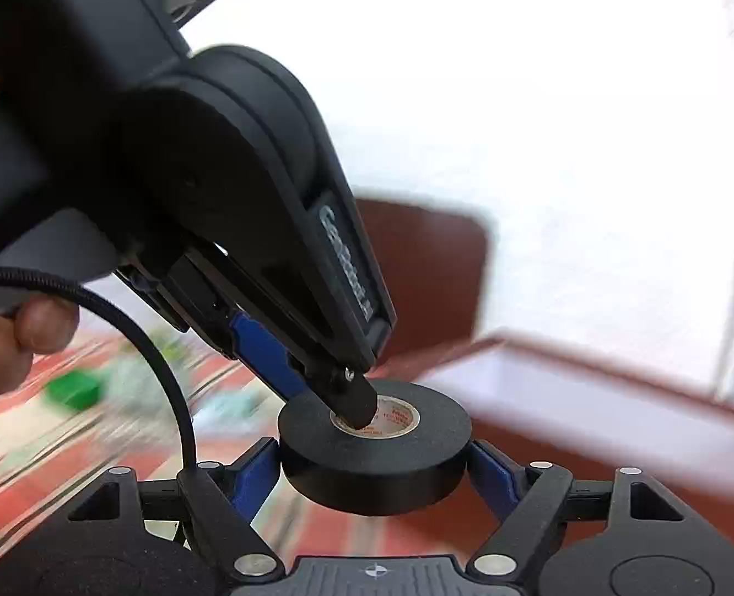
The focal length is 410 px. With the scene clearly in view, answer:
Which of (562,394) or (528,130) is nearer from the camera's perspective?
(562,394)

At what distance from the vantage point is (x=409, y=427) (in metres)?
0.12

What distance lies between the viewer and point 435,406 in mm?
128

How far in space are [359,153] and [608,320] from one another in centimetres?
42.0

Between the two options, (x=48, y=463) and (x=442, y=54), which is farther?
(x=442, y=54)

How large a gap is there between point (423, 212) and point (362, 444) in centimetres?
43.8

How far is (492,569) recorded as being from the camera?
0.05 metres

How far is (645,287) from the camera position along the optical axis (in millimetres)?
503

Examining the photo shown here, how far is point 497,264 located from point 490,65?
0.960ft

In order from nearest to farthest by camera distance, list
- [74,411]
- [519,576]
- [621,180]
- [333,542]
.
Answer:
[519,576] < [333,542] < [74,411] < [621,180]

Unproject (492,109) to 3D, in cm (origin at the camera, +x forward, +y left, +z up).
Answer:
(50.8, -17.0, 26.6)

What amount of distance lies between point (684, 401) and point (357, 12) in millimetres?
636

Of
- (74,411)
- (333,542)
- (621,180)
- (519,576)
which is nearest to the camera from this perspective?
(519,576)

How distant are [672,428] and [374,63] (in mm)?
564

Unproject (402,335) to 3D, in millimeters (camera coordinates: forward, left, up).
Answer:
(526, -46, -48)

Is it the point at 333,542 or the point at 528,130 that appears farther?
the point at 528,130

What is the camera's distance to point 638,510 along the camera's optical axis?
67 mm

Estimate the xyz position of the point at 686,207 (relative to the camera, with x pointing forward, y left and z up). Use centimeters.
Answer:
(48.2, -48.9, 15.8)

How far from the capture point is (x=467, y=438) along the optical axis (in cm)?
11.4

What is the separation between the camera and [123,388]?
0.29m

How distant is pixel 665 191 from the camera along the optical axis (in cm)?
48.5

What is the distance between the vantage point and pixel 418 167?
52.7 centimetres
